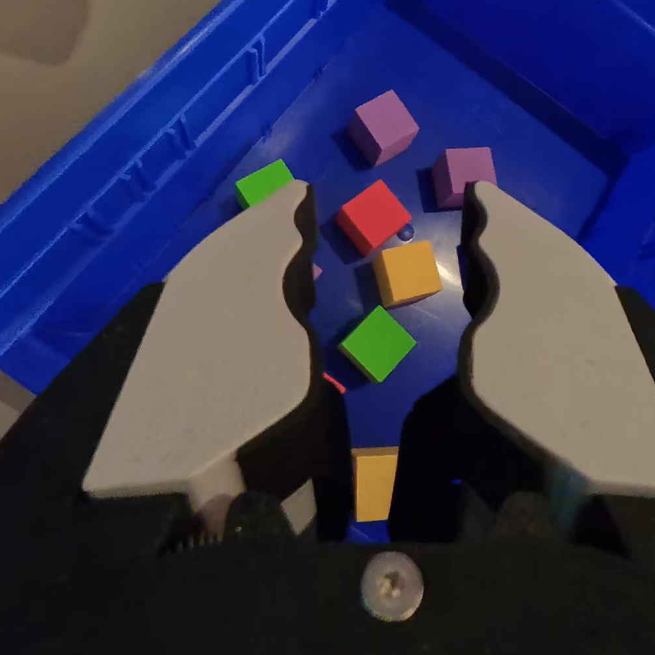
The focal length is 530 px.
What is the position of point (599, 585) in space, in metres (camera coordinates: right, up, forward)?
(0.026, -0.024, 0.053)

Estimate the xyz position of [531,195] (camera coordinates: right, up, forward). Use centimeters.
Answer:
(12.0, 7.7, 28.8)

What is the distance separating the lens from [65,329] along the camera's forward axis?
0.24 m

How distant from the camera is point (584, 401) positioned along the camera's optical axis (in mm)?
72

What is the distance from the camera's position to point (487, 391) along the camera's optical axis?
75 mm

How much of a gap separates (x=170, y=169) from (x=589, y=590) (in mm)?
206

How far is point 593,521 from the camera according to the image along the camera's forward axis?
0.212 ft

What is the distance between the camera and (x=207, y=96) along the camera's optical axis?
197mm

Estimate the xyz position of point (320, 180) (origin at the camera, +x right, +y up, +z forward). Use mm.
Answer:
(-3, 80, 274)

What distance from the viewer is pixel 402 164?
28.0 centimetres

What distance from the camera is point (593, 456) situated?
6.7cm

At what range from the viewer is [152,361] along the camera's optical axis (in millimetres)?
84

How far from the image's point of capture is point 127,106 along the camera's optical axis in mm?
167
